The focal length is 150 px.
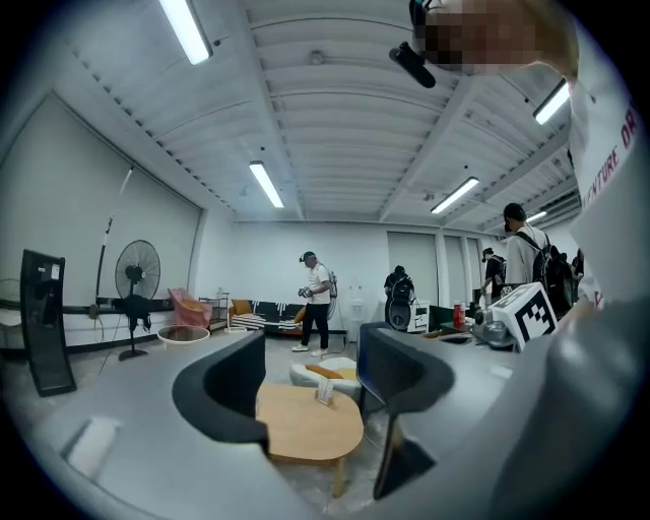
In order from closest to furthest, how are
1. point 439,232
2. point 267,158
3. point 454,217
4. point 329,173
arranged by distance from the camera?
point 267,158
point 329,173
point 454,217
point 439,232

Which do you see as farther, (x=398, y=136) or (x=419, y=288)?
(x=419, y=288)

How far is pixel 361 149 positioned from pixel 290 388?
2668mm

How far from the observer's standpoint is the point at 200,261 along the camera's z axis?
272.3 cm

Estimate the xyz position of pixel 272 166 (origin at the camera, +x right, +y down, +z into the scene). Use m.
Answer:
(-0.799, -1.468, 2.178)

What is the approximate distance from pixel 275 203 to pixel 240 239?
73.30 inches

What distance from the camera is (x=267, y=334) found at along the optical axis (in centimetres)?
288.1

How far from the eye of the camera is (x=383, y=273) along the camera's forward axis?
3.63 meters

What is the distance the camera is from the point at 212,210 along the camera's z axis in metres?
2.96

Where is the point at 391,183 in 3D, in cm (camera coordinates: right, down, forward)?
(126.8, -136.6, 251.6)

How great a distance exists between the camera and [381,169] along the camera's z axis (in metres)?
2.20

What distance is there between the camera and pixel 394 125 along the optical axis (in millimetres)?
1395

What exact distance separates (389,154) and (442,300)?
3.93 metres

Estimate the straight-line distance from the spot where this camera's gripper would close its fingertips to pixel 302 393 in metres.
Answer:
0.98

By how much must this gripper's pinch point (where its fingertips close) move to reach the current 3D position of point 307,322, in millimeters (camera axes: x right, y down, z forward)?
(-258, 1008, 2258)

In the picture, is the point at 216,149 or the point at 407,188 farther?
the point at 407,188

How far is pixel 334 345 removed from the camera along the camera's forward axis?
8.661 feet

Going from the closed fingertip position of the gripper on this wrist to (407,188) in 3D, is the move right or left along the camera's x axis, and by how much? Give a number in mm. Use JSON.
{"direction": "right", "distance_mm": 1450}

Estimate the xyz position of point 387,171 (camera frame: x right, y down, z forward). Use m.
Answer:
(1.068, -1.423, 2.215)

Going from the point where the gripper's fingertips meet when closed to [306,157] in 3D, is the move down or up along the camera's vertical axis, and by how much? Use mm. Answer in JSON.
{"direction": "up", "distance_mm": 1545}

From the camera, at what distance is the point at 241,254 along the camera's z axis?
3.74 metres

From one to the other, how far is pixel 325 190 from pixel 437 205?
225.7cm

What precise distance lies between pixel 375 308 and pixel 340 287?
0.97m

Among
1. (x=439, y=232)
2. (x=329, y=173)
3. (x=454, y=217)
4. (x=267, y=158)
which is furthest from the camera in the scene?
(x=439, y=232)

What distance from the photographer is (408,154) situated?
1.81 metres

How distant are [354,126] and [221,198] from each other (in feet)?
10.36
